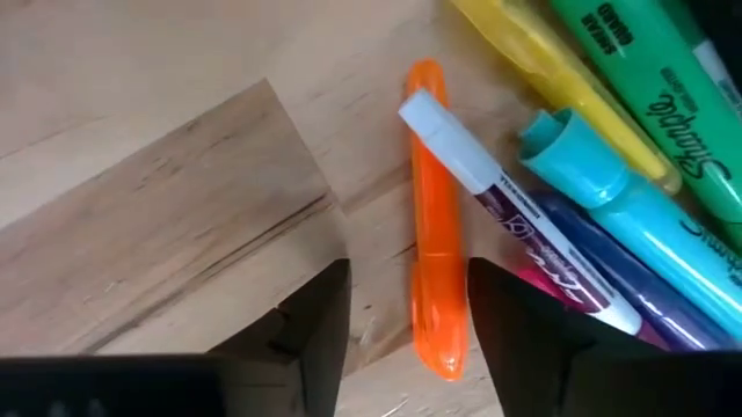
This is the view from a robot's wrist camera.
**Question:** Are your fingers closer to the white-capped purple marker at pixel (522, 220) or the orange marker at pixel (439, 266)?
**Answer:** orange marker

